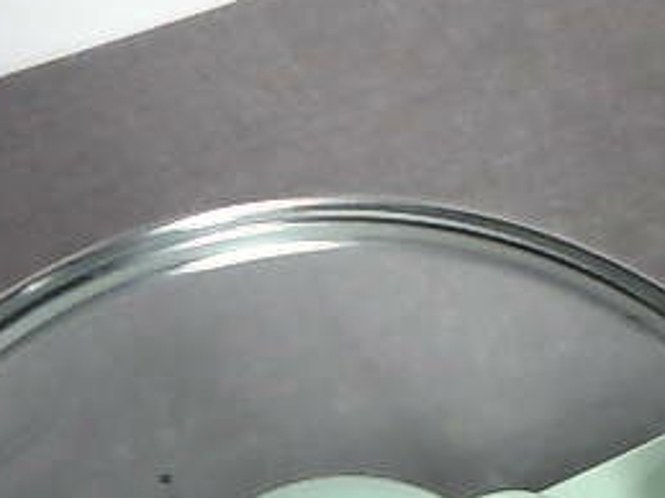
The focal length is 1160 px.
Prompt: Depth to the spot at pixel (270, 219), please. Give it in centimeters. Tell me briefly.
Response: In this image, the depth of the spot at pixel (270, 219) is roughly 18.3cm.

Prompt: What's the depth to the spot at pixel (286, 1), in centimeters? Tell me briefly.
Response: The distance between the lens and the spot at pixel (286, 1) is 60.3cm.

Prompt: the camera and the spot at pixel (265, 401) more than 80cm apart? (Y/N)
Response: N

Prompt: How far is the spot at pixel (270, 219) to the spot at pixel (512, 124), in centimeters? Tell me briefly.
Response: The distance separating the spot at pixel (270, 219) and the spot at pixel (512, 124) is roughly 39.2cm.

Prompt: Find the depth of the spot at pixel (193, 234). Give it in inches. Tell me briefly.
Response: The spot at pixel (193, 234) is at a depth of 7.1in.

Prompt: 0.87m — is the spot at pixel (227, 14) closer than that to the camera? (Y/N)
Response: Y

